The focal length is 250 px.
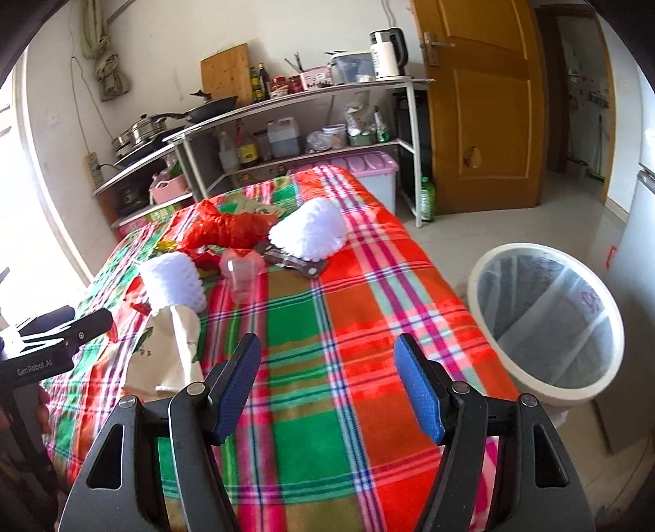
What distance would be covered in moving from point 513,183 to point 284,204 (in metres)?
1.375

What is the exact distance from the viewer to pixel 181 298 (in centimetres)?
20.5

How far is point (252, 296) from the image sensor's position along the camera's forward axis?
0.779ft

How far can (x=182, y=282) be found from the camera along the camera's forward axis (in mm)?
206

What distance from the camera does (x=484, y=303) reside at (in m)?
0.310

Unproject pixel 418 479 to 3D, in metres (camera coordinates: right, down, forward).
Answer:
(0.050, 0.109, 0.096)

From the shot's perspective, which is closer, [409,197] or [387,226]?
[387,226]

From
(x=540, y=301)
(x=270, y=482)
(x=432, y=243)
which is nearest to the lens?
(x=270, y=482)

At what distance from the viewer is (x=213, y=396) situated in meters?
0.069

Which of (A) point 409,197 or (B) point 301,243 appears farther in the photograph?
(A) point 409,197

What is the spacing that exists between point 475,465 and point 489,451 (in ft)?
0.321

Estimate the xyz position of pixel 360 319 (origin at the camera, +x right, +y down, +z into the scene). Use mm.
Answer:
(27, 34, 192)

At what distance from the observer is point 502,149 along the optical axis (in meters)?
0.959

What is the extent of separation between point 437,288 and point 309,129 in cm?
134.9

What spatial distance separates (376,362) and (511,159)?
145.1 cm

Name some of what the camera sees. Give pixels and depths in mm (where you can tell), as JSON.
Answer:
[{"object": "clear plastic cup", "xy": [242, 270]}, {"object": "brown door", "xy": [483, 102], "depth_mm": 819}, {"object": "white lined bin", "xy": [549, 323]}, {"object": "cloth", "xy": [348, 319], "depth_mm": 195}, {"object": "lilac storage box", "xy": [369, 164], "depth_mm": 1101}]

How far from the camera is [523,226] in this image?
104.0 centimetres

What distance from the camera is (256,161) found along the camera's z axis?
1.240m
